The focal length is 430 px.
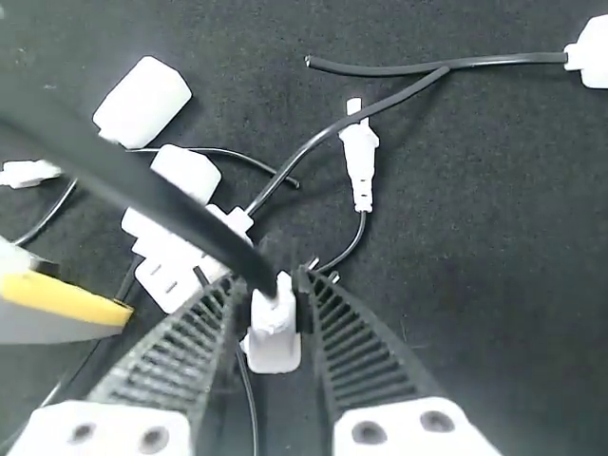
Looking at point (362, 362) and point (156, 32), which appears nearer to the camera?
point (362, 362)

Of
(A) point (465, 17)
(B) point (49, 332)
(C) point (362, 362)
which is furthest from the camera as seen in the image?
(A) point (465, 17)

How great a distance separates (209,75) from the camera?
253 mm

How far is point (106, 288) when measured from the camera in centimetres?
22.0

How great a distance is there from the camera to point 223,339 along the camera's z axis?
0.323 ft

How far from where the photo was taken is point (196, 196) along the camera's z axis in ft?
0.687

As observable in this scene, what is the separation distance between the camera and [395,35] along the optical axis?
0.762ft

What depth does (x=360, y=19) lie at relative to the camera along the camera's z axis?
0.242m

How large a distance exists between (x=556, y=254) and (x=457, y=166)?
5.5cm

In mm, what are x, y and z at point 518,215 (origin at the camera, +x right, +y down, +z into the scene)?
(94, -2, 185)

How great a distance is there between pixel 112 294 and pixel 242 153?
0.319ft

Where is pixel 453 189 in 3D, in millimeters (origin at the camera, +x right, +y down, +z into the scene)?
(70, -14, 196)

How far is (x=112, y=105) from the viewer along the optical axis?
0.775 ft

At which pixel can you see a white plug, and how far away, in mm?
[274, 347], 119 mm

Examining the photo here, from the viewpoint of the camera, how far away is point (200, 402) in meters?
0.082

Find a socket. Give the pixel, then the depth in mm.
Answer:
(166, 261), 194 mm

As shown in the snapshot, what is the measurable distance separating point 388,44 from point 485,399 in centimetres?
17.7

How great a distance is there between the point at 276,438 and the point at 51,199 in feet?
0.594

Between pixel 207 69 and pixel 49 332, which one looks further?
pixel 207 69
